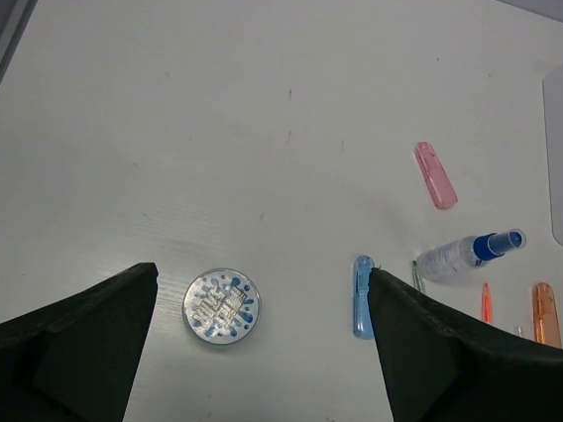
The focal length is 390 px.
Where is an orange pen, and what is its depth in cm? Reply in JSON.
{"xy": [545, 309], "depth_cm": 44.1}
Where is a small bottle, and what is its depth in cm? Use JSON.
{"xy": [468, 253], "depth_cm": 35.4}
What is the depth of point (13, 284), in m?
0.345
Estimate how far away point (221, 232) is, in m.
0.397
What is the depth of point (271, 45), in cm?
47.1
